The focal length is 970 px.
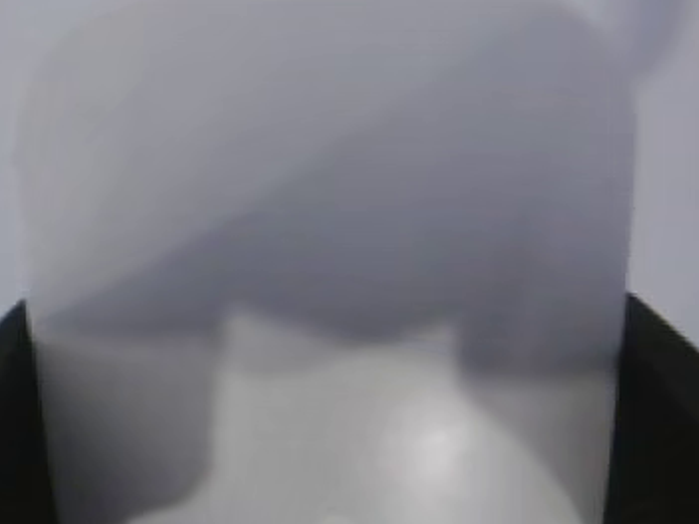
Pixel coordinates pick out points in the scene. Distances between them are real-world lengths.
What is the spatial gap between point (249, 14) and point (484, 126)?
2.8 cm

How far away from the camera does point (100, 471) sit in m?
0.116

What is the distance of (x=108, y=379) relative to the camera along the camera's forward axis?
0.364 ft

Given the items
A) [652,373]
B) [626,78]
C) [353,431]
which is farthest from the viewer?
[626,78]

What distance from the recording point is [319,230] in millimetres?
106

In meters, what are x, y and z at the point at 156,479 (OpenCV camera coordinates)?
(-0.022, 0.025, 0.117)

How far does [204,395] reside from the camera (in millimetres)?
113

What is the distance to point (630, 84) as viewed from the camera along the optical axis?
0.239 metres

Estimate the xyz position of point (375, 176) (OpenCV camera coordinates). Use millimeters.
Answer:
(3, -9, 104)

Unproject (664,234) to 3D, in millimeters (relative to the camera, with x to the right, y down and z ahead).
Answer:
(80, -7, 253)

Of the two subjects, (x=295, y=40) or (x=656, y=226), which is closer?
(x=295, y=40)

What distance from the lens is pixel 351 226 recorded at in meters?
0.106

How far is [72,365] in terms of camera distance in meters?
0.104

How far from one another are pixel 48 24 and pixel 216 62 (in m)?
0.158

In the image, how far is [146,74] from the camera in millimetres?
99

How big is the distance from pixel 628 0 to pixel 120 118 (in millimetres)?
166

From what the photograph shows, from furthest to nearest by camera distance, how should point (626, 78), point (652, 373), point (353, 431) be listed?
point (626, 78), point (353, 431), point (652, 373)

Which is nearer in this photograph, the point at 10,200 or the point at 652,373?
the point at 652,373

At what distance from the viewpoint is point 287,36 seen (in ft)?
0.326

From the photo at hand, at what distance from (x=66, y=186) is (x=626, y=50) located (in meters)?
0.170

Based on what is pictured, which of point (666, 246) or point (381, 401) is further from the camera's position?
point (666, 246)

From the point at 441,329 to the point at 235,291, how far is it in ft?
0.076
